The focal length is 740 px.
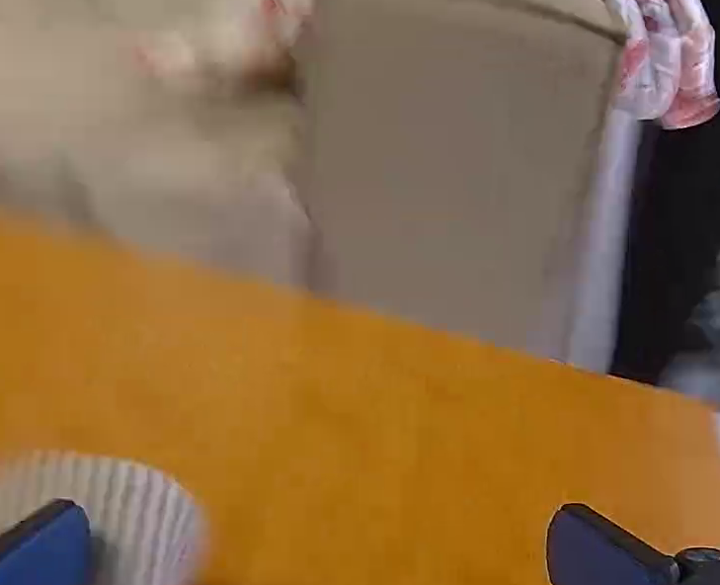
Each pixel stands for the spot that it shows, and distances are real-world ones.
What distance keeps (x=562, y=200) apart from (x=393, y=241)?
0.487ft

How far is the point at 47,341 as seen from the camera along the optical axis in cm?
30.4

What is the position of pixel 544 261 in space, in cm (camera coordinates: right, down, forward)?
(15.9, -2.8, 62.2)

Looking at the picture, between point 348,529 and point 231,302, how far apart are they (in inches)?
5.70

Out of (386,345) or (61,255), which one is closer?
(386,345)

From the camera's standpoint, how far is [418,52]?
0.556 m

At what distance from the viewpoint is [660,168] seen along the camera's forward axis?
1.085 m

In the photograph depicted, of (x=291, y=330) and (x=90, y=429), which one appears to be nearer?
(x=90, y=429)

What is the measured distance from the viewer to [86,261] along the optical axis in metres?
0.366

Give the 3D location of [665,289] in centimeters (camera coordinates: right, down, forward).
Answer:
(52.6, -1.1, 119.5)

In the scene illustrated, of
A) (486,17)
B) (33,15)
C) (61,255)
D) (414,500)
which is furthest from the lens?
(33,15)

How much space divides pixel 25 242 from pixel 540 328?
44.8cm

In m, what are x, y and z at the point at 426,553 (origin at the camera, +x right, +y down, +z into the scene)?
(0.022, 0.082, 0.222)

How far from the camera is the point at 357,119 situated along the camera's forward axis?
591 mm

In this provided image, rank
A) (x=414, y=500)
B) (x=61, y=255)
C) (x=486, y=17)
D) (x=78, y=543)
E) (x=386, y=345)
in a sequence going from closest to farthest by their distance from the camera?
(x=78, y=543)
(x=414, y=500)
(x=386, y=345)
(x=61, y=255)
(x=486, y=17)

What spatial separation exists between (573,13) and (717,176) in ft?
2.248

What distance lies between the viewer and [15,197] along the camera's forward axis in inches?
26.41

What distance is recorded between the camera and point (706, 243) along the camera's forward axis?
3.750 feet

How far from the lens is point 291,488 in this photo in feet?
0.794

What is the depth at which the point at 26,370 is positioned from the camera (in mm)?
284

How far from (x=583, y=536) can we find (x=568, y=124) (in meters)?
0.498

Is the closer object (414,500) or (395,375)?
(414,500)

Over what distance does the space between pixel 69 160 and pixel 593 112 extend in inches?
19.60
